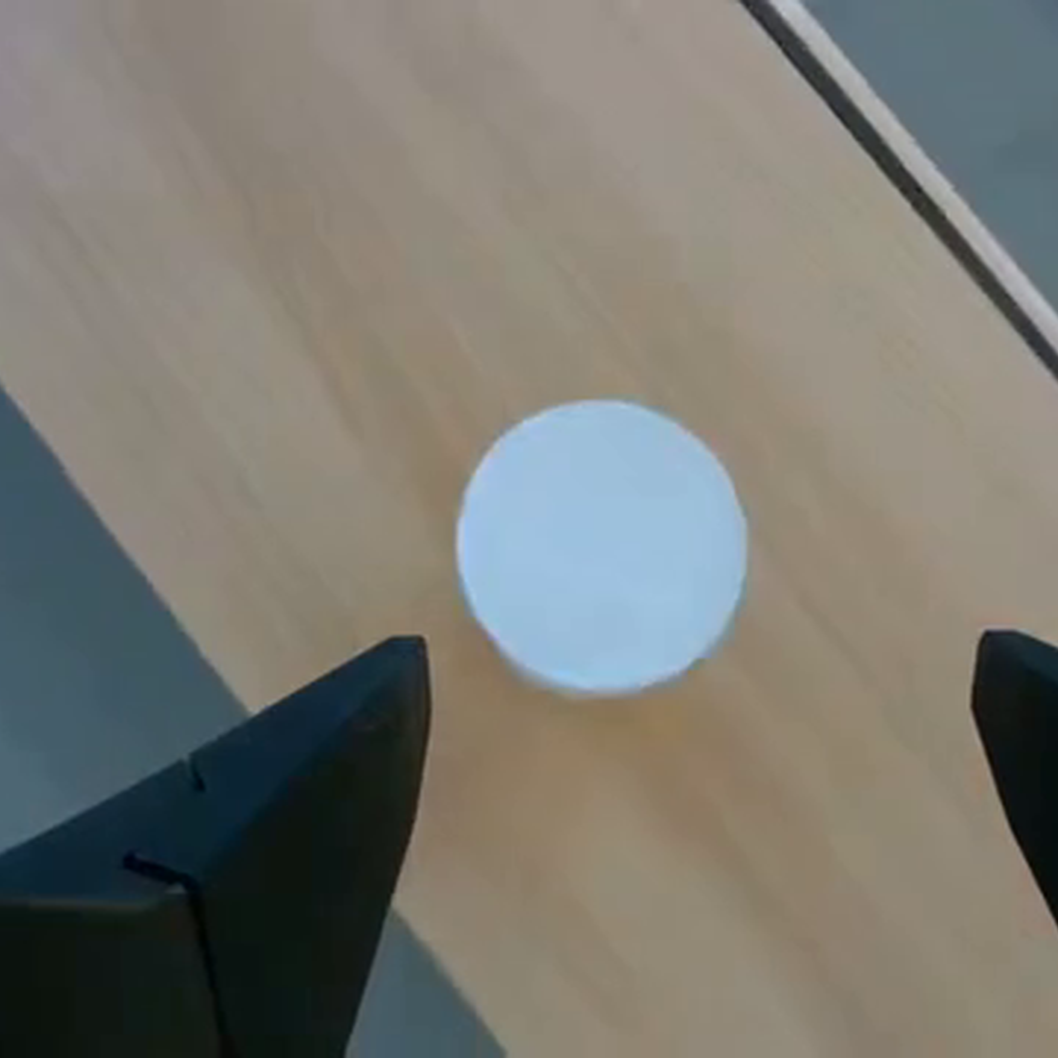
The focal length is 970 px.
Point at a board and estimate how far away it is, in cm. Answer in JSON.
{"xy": [142, 295], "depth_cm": 20.9}
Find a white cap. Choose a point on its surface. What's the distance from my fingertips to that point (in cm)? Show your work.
Where the fingertips would meet: pixel (727, 689), depth ≈ 10.9 cm
White cap: pixel (601, 551), depth ≈ 14.4 cm
Forward = object depth − fingertip depth = 14.4 − 10.9 = 3.5 cm
Right of the fingertips ≈ -1.6 cm
Down from the fingertips ≈ -1.5 cm
Straight-line distance = √(forward² + right² + down²) = √(3.5² + (-1.6)² + (-1.5)²) = 4.1 cm
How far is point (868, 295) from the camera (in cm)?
23.0
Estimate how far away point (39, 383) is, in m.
0.203
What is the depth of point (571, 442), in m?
0.147
